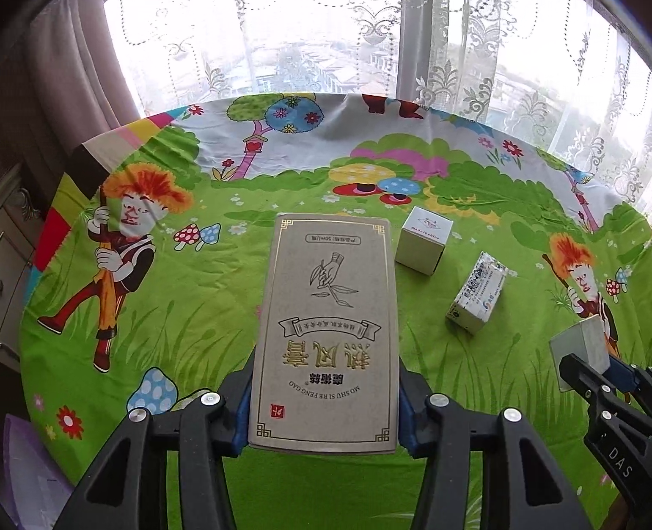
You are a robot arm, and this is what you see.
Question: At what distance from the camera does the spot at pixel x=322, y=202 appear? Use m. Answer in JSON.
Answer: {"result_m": 0.30}

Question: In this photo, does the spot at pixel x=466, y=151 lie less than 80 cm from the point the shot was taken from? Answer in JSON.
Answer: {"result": true}

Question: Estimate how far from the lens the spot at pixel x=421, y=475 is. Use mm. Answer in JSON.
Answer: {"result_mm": 126}

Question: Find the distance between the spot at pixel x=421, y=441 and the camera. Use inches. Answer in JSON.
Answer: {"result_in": 2}

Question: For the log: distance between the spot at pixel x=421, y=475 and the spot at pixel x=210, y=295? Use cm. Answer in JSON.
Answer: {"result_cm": 23}

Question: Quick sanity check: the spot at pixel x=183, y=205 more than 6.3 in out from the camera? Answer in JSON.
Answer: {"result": true}

